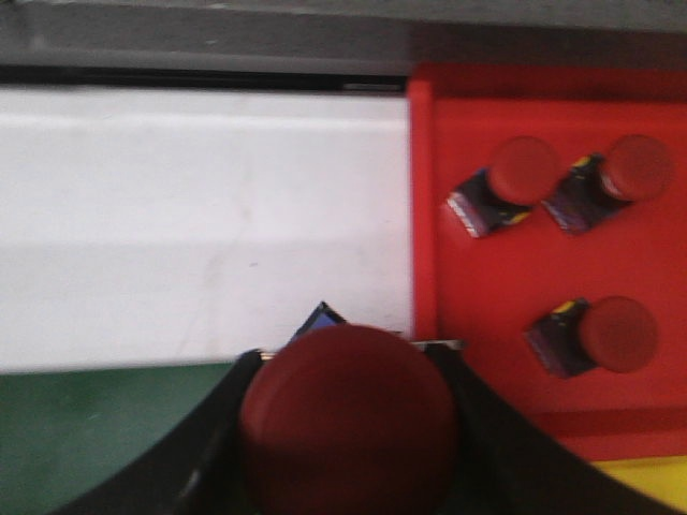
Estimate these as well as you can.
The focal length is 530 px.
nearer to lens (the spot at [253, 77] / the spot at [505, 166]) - The spot at [505, 166]
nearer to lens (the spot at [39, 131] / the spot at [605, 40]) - The spot at [605, 40]
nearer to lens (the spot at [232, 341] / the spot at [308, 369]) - The spot at [308, 369]
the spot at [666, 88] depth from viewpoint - 0.355 metres
